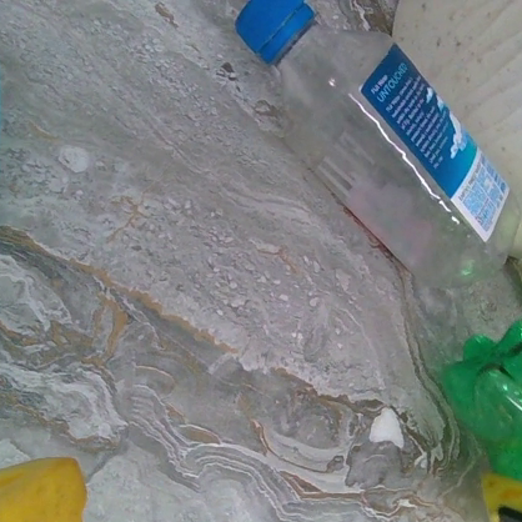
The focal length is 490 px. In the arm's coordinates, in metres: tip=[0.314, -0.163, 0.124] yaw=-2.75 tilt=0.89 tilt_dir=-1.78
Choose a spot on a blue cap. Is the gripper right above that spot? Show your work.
Blue cap: pixel (270, 24)
Spot straight below the gripper: (160, 455)
Error right in the picture: about 0.018 m
Error up in the picture: about 0.166 m
Picture right, in the arm's axes = (cos(yaw), sin(yaw)) = (cos(-2.75), sin(-2.75)) = (-0.924, -0.382)
Picture up, in the arm's axes = (-sin(yaw), cos(yaw)) = (0.382, -0.924)
Move = error right * picture right + error up * picture up = 0.018 * (-0.924, -0.382) + 0.166 * (0.382, -0.924) = (0.047, -0.160) m
New position = tip + move = (0.314, -0.163) + (0.047, -0.160) = (0.361, -0.323) m
Distance to move = sqrt(0.047^2 + (-0.160)^2) = 0.167 m
Lined up (within 0.02 m)? 0.167 >= 0.02, so no
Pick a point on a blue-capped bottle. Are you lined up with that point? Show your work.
Blue-capped bottle: pixel (372, 129)
Spot straight below the gripper: (160, 455)
Error right in the picture: about 0.060 m
Error up in the picture: about 0.126 m
Picture right, in the arm's axes = (cos(yaw), sin(yaw)) = (cos(-2.75), sin(-2.75)) = (-0.924, -0.382)
Picture up, in the arm's axes = (-sin(yaw), cos(yaw)) = (0.382, -0.924)
Move = error right * picture right + error up * picture up = 0.060 * (-0.924, -0.382) + 0.126 * (0.382, -0.924) = (-0.007, -0.139) m
New position = tip + move = (0.314, -0.163) + (-0.007, -0.139) = (0.307, -0.302) m
Distance to move = sqrt((-0.007)^2 + (-0.139)^2) = 0.139 m
Lined up (within 0.02 m)? 0.139 >= 0.02, so no
